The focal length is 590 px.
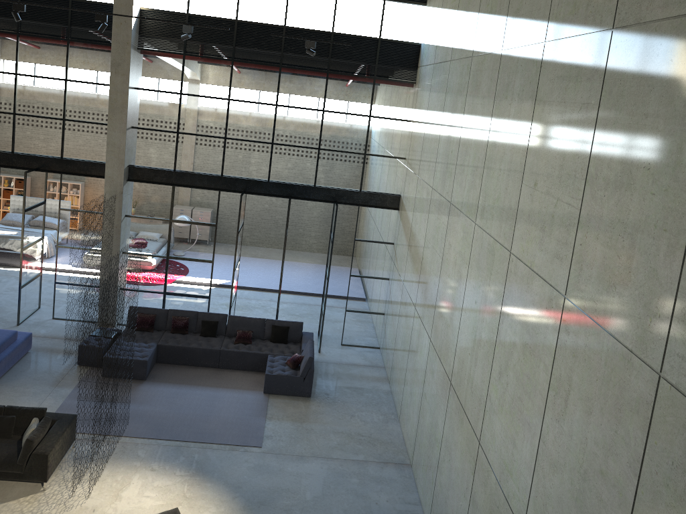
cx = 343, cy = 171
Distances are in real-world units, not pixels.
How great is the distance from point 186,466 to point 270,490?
4.64 feet

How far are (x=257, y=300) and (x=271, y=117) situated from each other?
19.1ft

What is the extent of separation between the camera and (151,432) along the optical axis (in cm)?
995

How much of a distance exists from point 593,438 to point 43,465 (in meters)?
7.52

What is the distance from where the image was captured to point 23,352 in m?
11.9

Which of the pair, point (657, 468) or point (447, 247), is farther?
point (447, 247)

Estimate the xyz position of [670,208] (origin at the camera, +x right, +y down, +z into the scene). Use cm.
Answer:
(211, 24, 379)

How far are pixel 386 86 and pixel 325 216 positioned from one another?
9298 mm

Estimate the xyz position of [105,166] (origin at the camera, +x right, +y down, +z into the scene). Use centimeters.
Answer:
(-529, -9, 1309)

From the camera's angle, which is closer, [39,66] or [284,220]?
[39,66]

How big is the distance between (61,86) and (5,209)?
33.2ft

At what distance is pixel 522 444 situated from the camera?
563 cm

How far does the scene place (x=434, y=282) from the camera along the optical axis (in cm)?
972

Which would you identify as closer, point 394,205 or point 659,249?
point 659,249

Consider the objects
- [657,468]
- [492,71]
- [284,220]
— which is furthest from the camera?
[284,220]

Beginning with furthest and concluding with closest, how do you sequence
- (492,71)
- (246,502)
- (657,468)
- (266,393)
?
1. (266,393)
2. (246,502)
3. (492,71)
4. (657,468)

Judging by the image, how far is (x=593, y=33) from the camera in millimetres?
5131

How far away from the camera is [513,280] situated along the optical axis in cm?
631

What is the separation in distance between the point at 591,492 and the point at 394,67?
406 inches

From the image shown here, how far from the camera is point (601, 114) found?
4824mm

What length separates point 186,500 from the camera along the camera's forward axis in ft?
27.8

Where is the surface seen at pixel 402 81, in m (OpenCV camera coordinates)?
(1.38, -2.07, 13.49)

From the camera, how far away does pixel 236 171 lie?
13.6 metres
